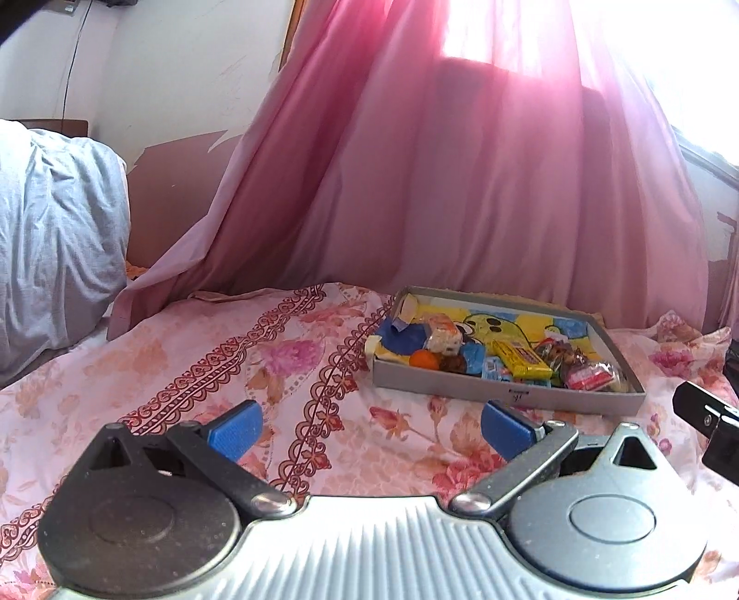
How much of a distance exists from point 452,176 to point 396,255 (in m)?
0.214

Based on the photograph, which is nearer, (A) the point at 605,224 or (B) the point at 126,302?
(B) the point at 126,302

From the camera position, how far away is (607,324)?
2.171 feet

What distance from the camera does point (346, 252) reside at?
687 millimetres

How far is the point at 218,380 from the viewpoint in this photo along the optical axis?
409mm

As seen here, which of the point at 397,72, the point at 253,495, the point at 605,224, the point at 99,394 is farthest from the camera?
the point at 605,224

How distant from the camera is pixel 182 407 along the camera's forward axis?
1.120 ft

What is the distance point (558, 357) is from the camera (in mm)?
404

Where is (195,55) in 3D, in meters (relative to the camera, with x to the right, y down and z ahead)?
(-0.550, -0.824, 0.710)

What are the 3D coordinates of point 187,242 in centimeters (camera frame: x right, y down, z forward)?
(-33.1, -14.1, 53.9)

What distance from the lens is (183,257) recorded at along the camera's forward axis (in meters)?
0.497

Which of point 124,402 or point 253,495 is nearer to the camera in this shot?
point 253,495

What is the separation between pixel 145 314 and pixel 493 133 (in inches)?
29.70

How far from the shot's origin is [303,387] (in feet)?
1.250

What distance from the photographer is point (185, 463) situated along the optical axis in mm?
73

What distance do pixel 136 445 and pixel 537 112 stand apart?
2.444 feet

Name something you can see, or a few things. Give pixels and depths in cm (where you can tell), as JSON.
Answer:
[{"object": "shallow grey box", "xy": [462, 381], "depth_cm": 36.4}, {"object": "grey-blue pillow", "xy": [56, 240]}, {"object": "pink curtain", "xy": [439, 185], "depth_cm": 67.3}, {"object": "flowered sheet", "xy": [231, 360], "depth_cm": 45.5}, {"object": "orange sweet", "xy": [425, 359], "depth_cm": 39.6}, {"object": "yellow packet", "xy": [520, 358], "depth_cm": 39.6}]

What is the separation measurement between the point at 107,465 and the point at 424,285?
2.394ft
